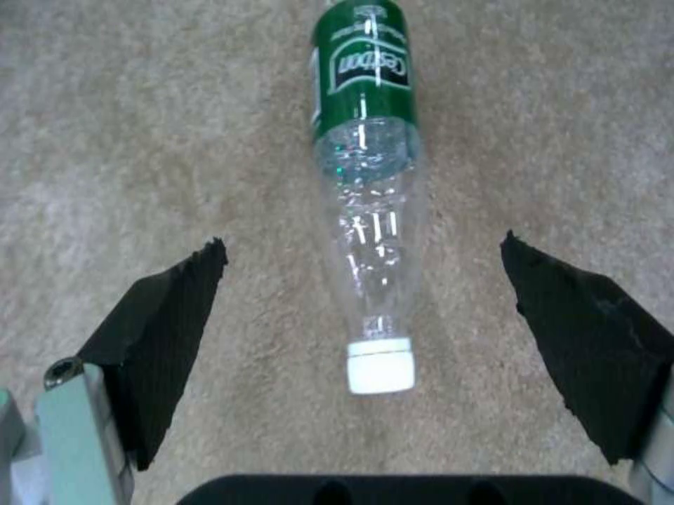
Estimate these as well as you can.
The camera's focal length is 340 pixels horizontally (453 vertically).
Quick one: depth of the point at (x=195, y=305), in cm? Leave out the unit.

10.2

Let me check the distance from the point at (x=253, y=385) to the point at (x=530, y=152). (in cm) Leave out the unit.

21.2

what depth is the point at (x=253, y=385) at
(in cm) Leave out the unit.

19.6

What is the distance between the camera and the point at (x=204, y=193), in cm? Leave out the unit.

22.0

